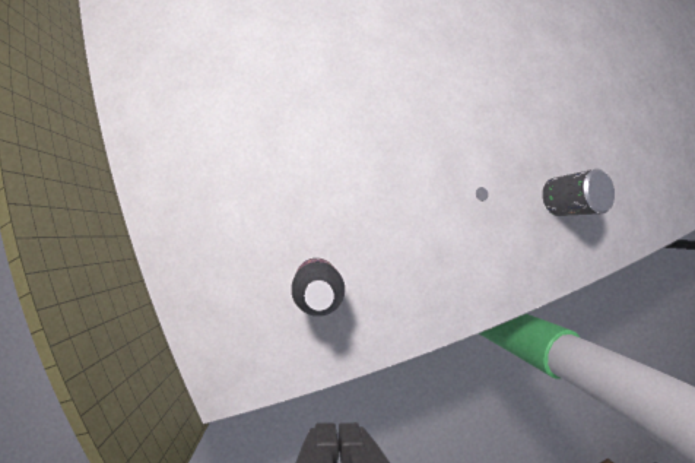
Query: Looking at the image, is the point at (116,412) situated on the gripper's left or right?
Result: left
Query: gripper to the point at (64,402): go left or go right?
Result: left
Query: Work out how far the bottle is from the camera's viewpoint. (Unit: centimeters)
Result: 39.8 centimeters
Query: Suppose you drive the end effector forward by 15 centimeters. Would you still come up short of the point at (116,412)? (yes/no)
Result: yes
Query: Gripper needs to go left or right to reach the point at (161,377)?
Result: left
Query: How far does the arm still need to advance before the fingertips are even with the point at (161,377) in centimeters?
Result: 36.8 centimeters
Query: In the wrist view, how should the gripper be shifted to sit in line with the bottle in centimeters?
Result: left 0.3 centimeters and up 3.1 centimeters
